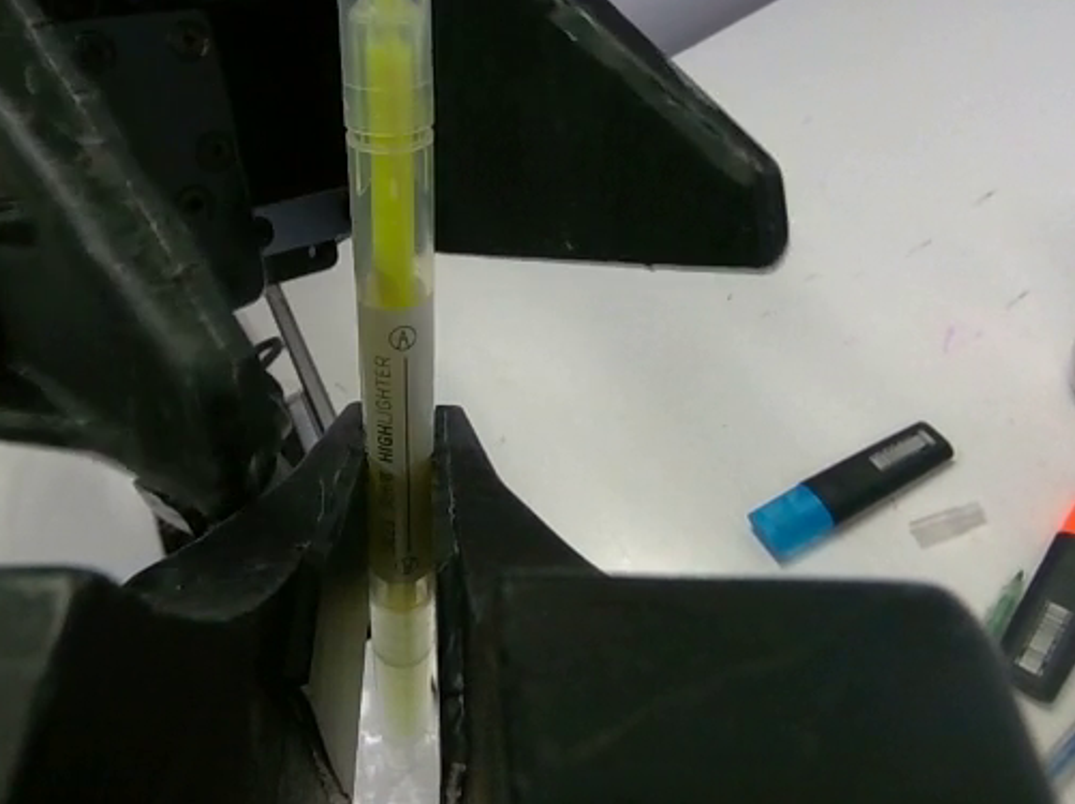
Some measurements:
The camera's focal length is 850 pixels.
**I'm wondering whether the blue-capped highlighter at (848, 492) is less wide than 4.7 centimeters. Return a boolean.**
true

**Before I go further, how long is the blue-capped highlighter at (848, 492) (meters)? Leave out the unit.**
0.11

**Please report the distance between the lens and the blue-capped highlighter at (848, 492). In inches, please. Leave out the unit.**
16

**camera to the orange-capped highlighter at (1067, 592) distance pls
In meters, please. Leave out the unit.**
0.36

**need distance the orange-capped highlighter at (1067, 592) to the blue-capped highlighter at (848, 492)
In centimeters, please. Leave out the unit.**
9

